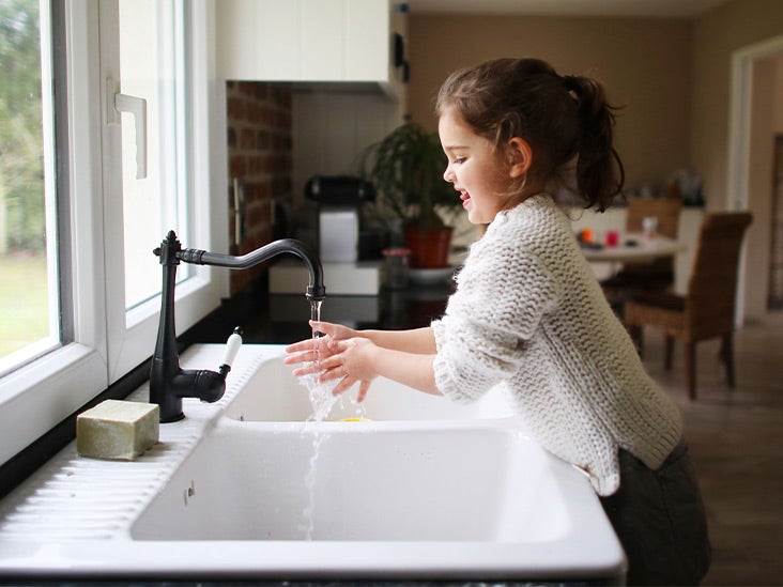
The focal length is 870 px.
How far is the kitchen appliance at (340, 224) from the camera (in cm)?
269.7
